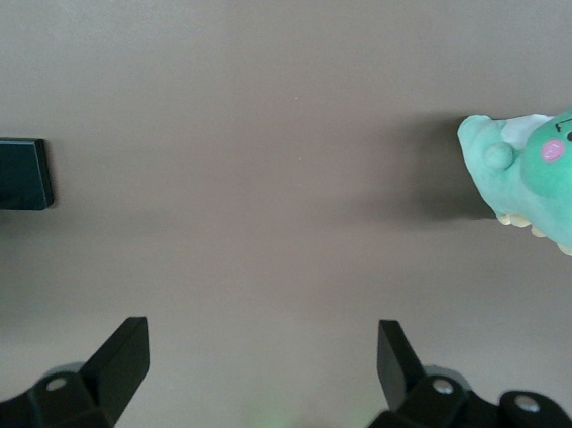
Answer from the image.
Does the TCP fall short of the toy after 6 centimeters along its heading? Answer in JSON.
Answer: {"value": true}
For alignment with the toy, how should the TCP move sideways and vertically in the tool frame, in cm? Answer in JSON. Use signs: + is right and down.
Answer: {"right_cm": 21.2, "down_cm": -5.6}
